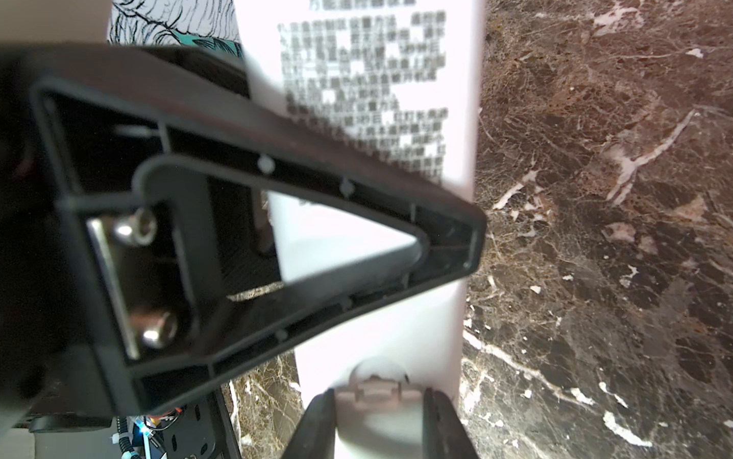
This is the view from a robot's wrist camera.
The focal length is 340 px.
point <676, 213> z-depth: 19.4 centimetres
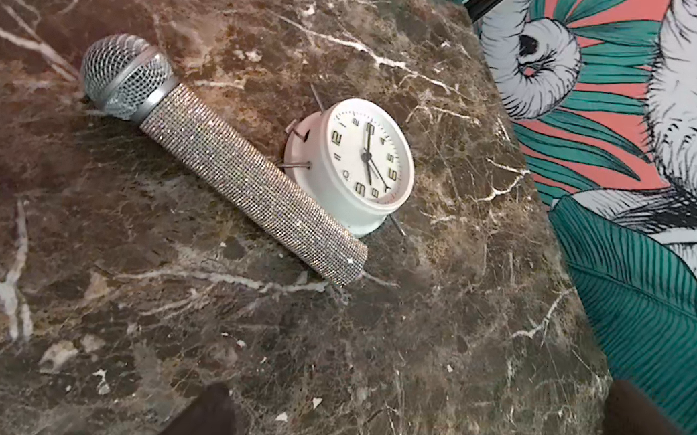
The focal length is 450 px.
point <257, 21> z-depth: 43.3 centimetres
